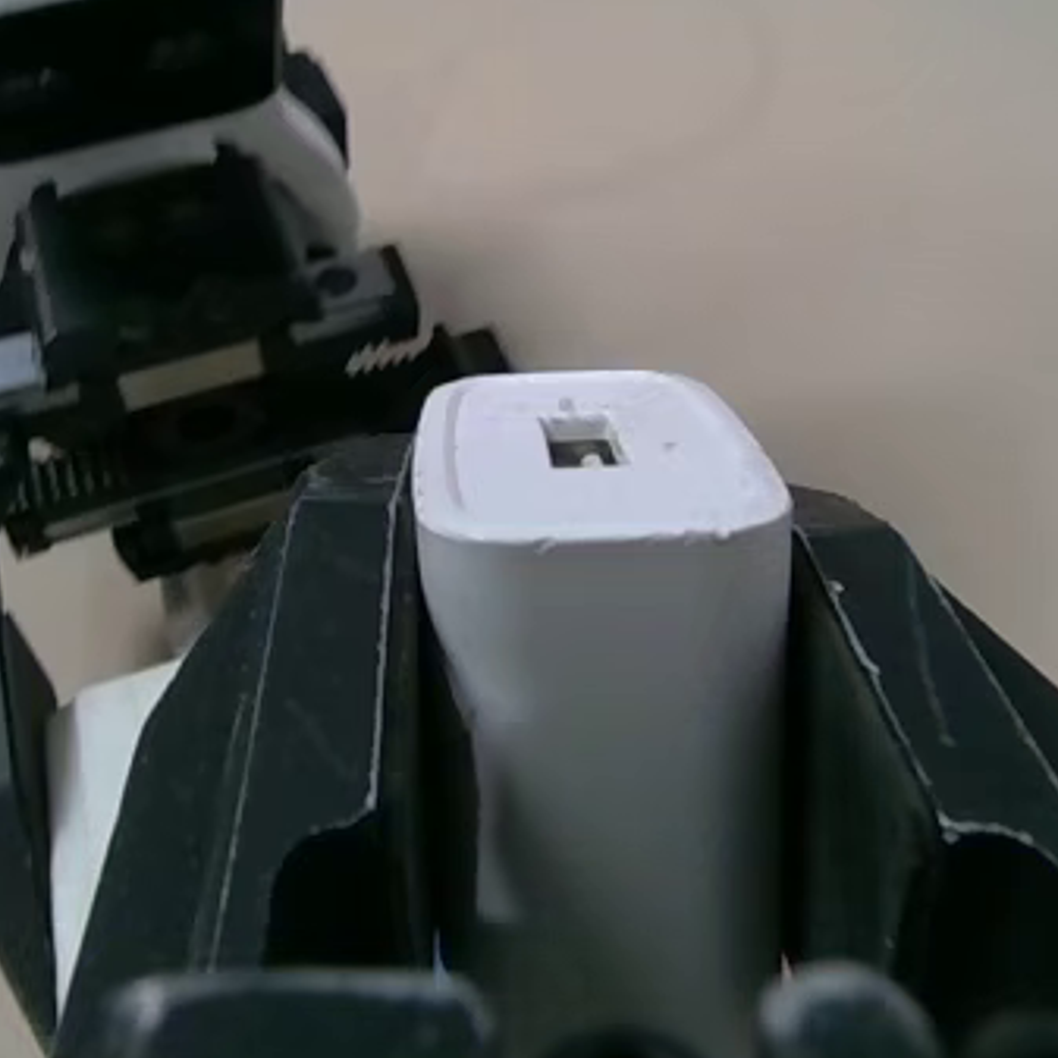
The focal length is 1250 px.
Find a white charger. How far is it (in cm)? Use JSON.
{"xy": [594, 623], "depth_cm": 6.8}
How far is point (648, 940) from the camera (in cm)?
7.1
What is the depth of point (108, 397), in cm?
16.4
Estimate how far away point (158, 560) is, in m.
0.191
